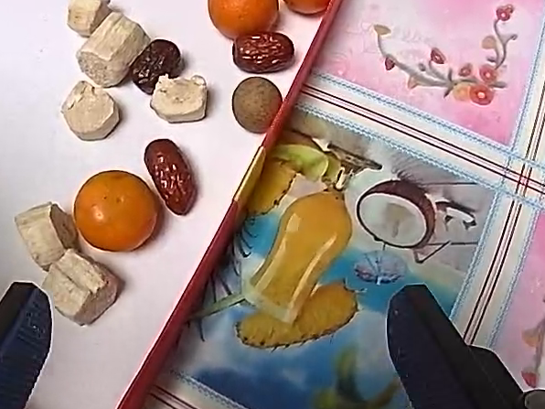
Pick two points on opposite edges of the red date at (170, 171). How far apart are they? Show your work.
Physical size: about 3.3 cm
Opposite edges: (154, 139), (190, 210)
Size in pixels = sqrt((190 - 154)^2 + (210 - 139)^2) = 80 px
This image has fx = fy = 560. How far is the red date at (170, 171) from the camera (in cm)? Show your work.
Distance = focal length * physical size / size in pixels = 560 * 3.3 / 80 = 23.1 cm
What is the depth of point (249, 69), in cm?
26.0
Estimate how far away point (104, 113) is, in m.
0.244
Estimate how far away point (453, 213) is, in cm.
22.1
